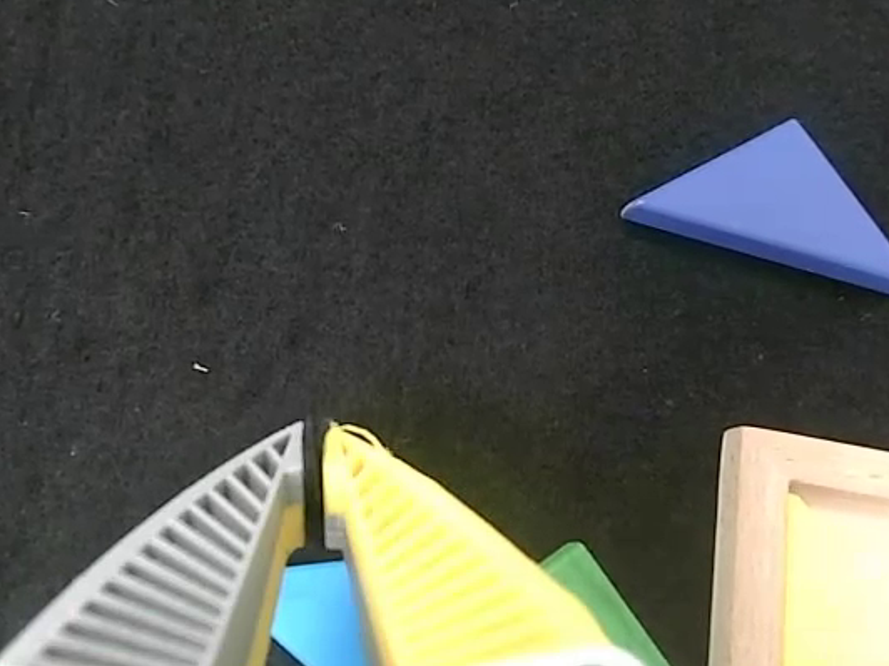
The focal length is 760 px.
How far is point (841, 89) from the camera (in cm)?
19.0
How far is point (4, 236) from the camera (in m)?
0.171
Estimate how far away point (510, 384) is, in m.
0.166
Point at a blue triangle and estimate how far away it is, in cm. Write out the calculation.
Location: (782, 207)
Endpoints: (762, 260), (800, 125)
Size in the image = sqrt((800 - 762)**2 + (260 - 125)**2) = 140 px
Physical size ~ 3.2 cm
Distance = focal length * physical size / size in the image = 760 * 3.2 / 140 = 17.4 cm
